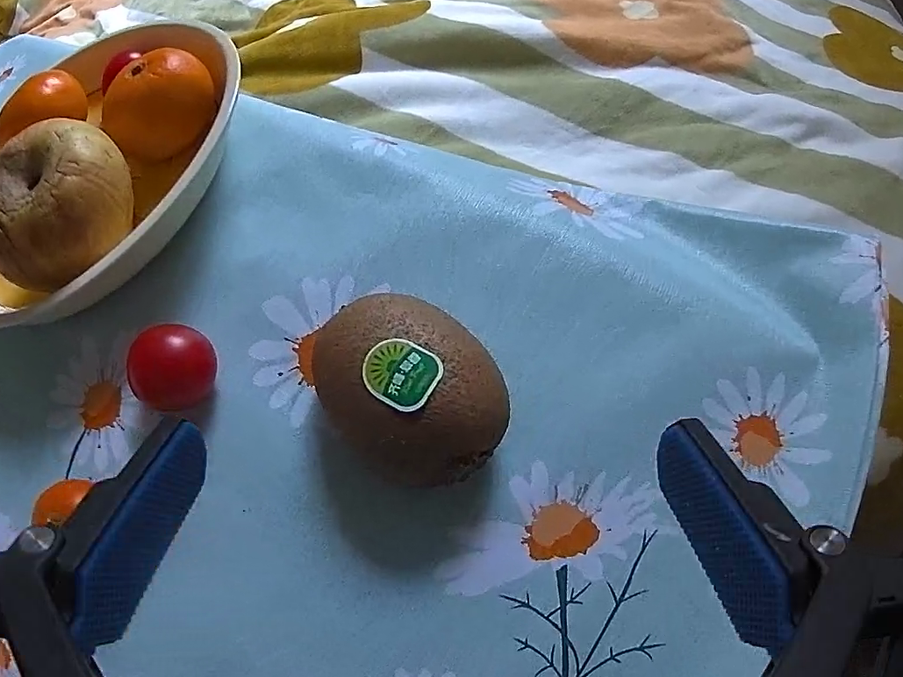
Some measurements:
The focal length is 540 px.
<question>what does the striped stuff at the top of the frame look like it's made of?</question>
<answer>It looks like soft woven fabric, probably cotton bedding.</answer>
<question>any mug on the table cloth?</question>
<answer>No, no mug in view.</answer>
<question>Is the breadth of the kiwi at pixel (410, 388) smaller than 9.6 cm?</question>
<answer>yes</answer>
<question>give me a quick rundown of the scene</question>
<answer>A brown kiwi with a green sticker sits on a light blue daisy-print cloth between two gripper fingers with blue pads. A red tomato-like fruit and a partly hidden orange one are to the left, and a pale bowl of fruit is in the upper left corner. Behind the cloth is fabric with green and white stripes and large flowers.</answer>
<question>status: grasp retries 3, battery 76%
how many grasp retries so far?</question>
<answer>3 retries</answer>
<question>Say which is nearer to the lens: the kiwi at pixel (410, 388) or the red fruit at pixel (171, 365).</question>
<answer>kiwi</answer>
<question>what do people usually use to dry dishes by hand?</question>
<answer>A dish towel</answer>
